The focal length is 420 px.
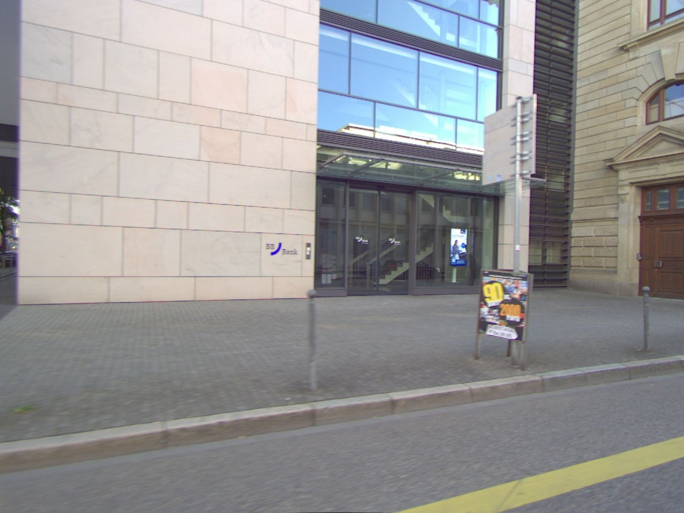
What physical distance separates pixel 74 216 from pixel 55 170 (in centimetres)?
101

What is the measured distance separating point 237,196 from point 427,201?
29762mm

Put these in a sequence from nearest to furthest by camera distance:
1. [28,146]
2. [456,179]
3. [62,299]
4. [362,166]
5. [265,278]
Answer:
[62,299] < [28,146] < [265,278] < [362,166] < [456,179]

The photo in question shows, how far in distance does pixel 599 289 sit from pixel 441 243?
24631 mm

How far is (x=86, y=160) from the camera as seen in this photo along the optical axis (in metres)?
9.42

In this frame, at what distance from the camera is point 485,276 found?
5893mm

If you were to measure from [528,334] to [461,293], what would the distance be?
528cm

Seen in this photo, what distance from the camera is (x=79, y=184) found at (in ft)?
30.8

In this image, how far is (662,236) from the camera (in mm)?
15100

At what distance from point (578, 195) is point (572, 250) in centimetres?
218

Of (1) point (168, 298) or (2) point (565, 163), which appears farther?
(2) point (565, 163)

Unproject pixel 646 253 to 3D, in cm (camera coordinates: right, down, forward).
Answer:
(1125, -11, 1557)

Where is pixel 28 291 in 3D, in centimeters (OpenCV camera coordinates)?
(-665, 72, 893)

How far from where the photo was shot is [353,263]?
35.5 m

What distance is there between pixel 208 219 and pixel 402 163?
6.47 m

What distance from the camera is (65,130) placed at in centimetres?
925

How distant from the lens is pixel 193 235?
34.4 feet

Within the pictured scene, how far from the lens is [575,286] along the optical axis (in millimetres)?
15932

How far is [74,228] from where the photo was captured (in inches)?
369

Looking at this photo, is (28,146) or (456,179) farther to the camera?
(456,179)

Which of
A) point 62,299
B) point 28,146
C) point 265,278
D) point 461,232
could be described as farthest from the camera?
point 461,232

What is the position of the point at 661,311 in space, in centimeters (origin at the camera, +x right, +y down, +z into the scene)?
(794, 132, 1045)

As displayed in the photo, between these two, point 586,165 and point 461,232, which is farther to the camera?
point 461,232
